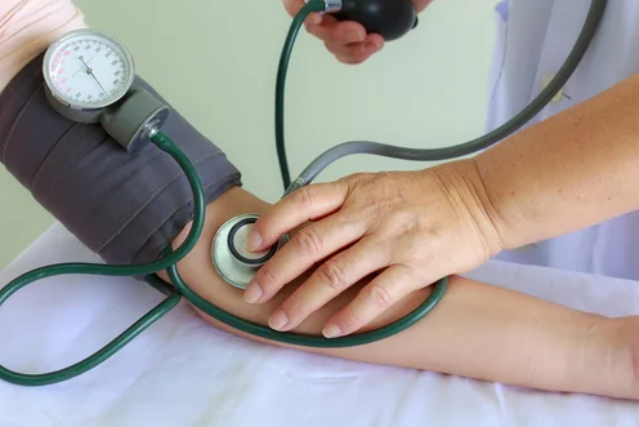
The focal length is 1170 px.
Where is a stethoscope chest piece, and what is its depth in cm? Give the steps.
Position in the image: (238, 252)
Opposite edges: (235, 287), (242, 214)
Apparent span = √((242 - 235)² + (287 - 214)²) = 73 px
Real span ≈ 4.5 cm
Distance from the camera = focal length · real span / apparent span = 1170 · 4.5 / 73 = 72.1 cm
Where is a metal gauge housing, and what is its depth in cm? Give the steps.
Position in the image: (86, 74)
Opposite edges: (54, 107), (117, 40)
Apparent span = √((117 - 54)² + (107 - 40)²) = 92 px
Real span ≈ 5.7 cm
Distance from the camera = focal length · real span / apparent span = 1170 · 5.7 / 92 = 72.5 cm
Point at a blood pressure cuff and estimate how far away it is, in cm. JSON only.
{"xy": [102, 172], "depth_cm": 72.1}
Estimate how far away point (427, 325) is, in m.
0.71
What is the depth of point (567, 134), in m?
0.68
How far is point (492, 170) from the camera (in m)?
0.70
